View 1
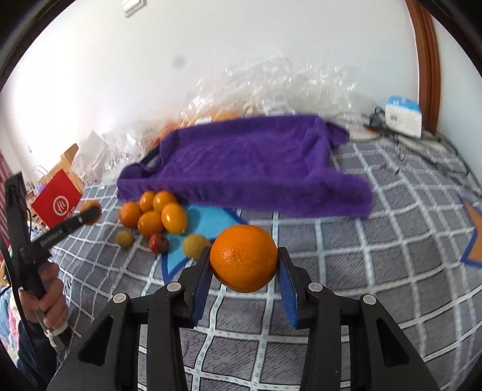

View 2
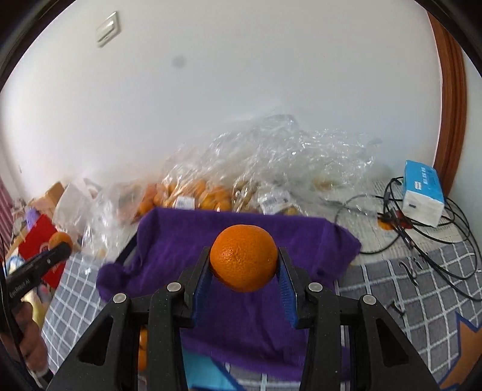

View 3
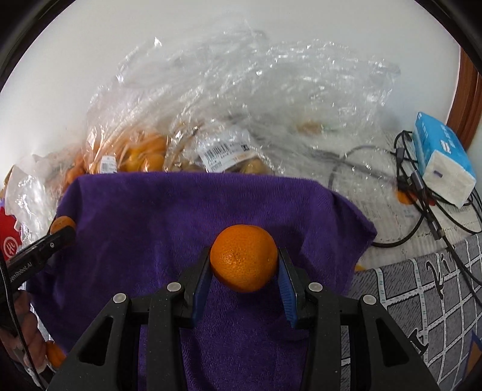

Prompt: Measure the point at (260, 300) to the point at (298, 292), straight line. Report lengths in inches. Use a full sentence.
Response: The real-world distance between the point at (260, 300) and the point at (298, 292) is approximately 2 in.

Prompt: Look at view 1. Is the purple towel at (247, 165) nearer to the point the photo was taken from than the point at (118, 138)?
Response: yes

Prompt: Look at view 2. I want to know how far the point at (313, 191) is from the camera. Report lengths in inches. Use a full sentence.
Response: The point at (313, 191) appears at a camera distance of 12 in.

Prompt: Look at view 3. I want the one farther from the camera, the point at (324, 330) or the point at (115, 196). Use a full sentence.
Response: Depth comparison of the point at (324, 330) and the point at (115, 196): the farther is the point at (115, 196).

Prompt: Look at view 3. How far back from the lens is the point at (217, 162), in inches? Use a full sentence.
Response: The distance from the camera to the point at (217, 162) comes out to 7 in.

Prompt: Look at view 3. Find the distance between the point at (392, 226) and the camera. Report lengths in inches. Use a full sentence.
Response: Seen from the camera, the point at (392, 226) lies at a depth of 5 in.

